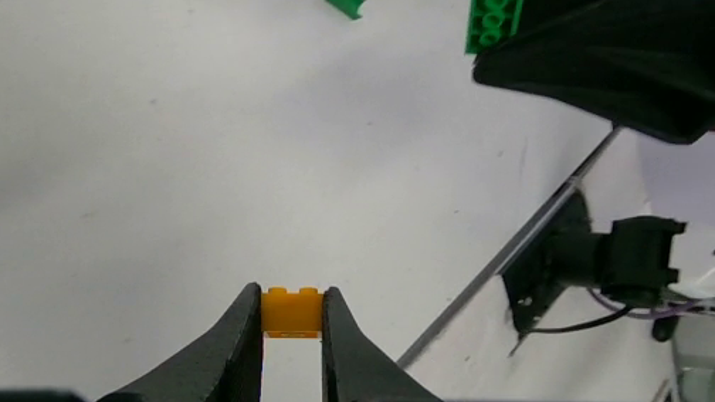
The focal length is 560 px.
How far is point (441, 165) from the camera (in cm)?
51.3
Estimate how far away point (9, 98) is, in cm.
28.1
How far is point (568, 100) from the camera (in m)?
0.19
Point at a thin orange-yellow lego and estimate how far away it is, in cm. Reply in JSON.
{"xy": [291, 314], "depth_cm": 14.2}
